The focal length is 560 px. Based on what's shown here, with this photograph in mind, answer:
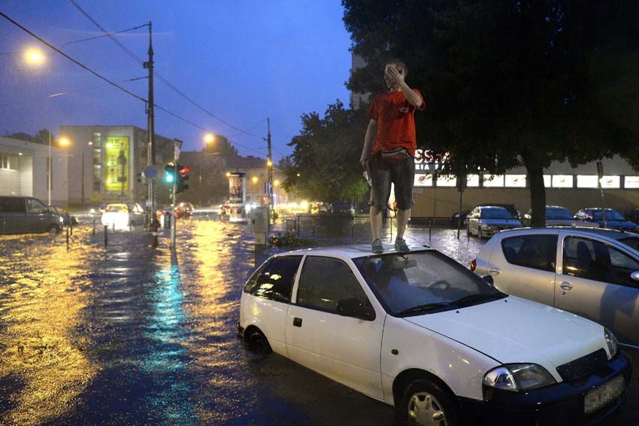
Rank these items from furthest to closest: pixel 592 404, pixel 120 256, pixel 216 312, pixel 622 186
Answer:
pixel 622 186 > pixel 120 256 > pixel 216 312 > pixel 592 404

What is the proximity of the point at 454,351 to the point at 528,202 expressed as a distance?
41.2 metres

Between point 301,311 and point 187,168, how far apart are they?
17.7m

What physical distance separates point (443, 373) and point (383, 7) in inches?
737

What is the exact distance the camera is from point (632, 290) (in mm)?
5991

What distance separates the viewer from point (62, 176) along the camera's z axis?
7335 centimetres

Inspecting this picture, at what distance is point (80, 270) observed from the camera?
1513 cm

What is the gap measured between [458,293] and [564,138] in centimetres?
1001

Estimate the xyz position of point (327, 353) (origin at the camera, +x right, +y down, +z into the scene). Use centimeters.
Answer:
(7, 128, 505)

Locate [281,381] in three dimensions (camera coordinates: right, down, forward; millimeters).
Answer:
(-387, 1726, 5655)

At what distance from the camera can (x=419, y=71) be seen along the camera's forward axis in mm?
15440

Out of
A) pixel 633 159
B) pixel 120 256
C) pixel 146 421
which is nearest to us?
pixel 146 421

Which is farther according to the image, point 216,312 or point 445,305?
point 216,312

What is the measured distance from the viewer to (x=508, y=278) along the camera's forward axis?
7169mm

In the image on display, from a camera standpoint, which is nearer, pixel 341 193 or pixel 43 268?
pixel 43 268

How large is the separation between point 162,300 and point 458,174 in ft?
34.1

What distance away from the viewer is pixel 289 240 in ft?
71.7

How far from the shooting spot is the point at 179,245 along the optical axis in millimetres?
23031

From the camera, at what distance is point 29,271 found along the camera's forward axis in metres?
14.9

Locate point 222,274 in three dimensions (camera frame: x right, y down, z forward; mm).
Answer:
(-2470, 1573, 14295)

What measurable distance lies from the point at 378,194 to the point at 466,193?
38.6 m

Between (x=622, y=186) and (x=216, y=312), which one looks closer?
(x=216, y=312)

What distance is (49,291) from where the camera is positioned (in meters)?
11.7
